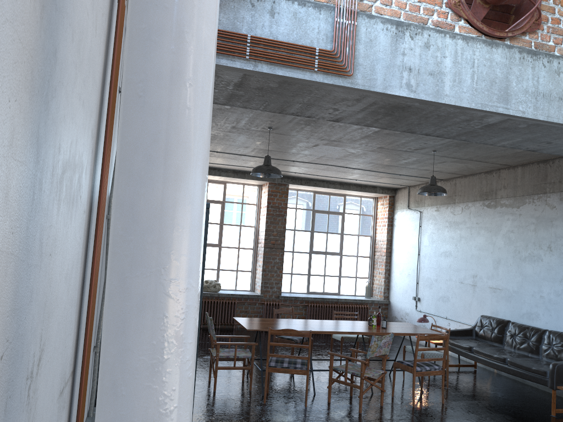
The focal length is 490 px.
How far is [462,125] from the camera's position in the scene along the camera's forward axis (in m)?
5.02

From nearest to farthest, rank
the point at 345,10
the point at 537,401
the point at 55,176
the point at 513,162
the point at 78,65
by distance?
the point at 55,176, the point at 78,65, the point at 345,10, the point at 537,401, the point at 513,162

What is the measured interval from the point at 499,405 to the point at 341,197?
771 cm

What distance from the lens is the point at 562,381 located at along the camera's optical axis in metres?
6.72

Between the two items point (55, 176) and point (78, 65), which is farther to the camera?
point (78, 65)

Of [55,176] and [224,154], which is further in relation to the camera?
[224,154]

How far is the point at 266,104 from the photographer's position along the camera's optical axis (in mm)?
4773

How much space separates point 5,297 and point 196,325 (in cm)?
29

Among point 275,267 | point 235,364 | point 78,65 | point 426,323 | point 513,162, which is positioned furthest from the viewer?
point 275,267

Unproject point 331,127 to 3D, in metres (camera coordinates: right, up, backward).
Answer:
(0.76, 1.25, -7.34)

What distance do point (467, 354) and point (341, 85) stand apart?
248 inches

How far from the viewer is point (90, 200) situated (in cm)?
175

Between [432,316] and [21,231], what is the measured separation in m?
11.4

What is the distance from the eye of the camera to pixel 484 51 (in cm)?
450

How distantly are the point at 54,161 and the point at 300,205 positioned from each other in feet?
41.3

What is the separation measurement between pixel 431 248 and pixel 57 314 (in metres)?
11.1

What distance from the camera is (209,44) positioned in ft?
2.61

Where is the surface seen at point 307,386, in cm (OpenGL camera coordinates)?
(33, -230, -637)

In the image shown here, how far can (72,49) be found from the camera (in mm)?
1093

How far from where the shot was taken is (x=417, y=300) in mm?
11835

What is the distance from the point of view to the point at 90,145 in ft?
5.25

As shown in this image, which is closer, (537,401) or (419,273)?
(537,401)

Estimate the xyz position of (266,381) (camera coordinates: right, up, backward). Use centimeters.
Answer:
(-19, -224, -641)
